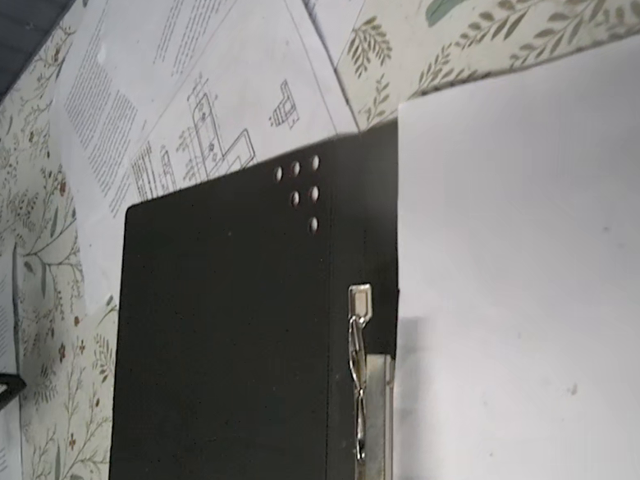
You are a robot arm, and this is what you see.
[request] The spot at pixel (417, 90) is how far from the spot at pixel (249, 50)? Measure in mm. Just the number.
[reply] 139
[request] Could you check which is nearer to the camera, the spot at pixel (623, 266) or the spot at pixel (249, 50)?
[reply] spot at pixel (623, 266)
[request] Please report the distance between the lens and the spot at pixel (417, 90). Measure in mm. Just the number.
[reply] 249
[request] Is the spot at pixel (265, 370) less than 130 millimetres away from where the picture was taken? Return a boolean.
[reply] False
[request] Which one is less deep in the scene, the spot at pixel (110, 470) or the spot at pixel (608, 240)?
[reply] spot at pixel (608, 240)
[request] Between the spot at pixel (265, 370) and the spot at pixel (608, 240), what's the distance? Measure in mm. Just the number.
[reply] 184
